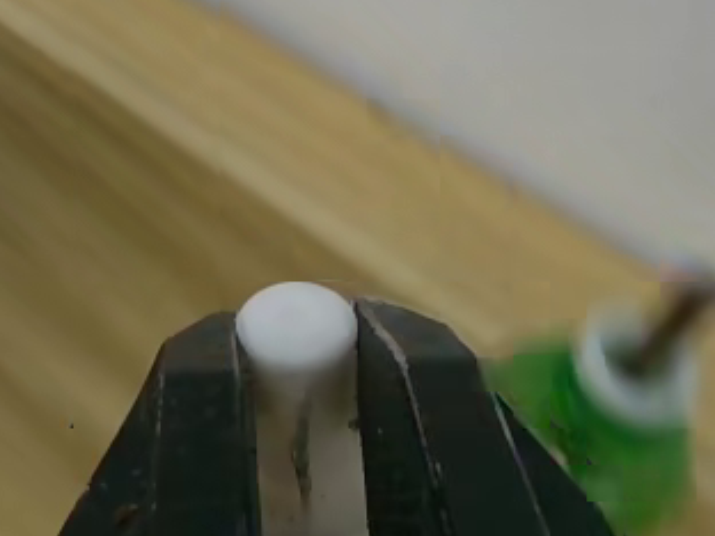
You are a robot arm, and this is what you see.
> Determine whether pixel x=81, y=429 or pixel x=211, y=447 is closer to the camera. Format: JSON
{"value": "pixel x=211, y=447"}
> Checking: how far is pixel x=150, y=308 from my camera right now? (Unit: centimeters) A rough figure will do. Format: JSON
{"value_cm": 22}
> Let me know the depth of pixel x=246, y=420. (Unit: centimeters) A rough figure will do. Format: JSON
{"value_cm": 8}
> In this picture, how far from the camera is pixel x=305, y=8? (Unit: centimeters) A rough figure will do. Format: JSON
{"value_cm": 28}
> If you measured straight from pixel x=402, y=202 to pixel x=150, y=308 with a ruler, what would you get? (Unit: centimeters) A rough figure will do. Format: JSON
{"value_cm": 8}
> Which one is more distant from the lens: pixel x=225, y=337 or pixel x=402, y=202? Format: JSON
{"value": "pixel x=402, y=202"}
